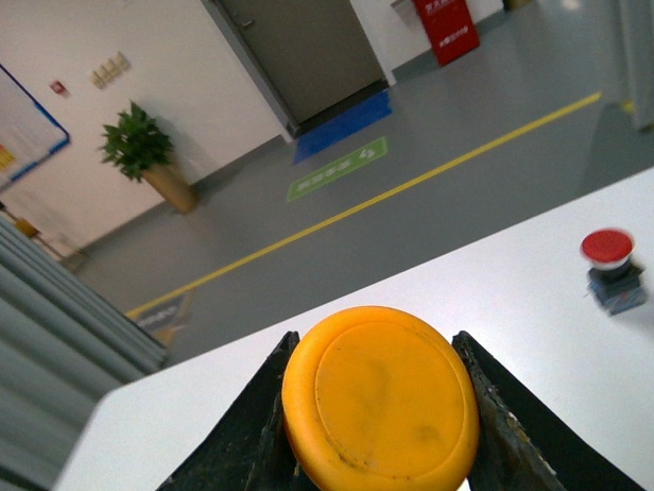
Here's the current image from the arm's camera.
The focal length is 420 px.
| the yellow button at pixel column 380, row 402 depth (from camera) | 0.08 metres. |
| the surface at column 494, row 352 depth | 0.42 metres. |
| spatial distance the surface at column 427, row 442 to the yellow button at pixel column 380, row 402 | 0.01 metres. |
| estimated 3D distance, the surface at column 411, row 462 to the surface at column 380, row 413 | 0.01 metres. |
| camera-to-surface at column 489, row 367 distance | 0.08 metres. |
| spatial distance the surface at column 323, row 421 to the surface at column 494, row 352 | 0.39 metres. |
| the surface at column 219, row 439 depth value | 0.06 metres. |
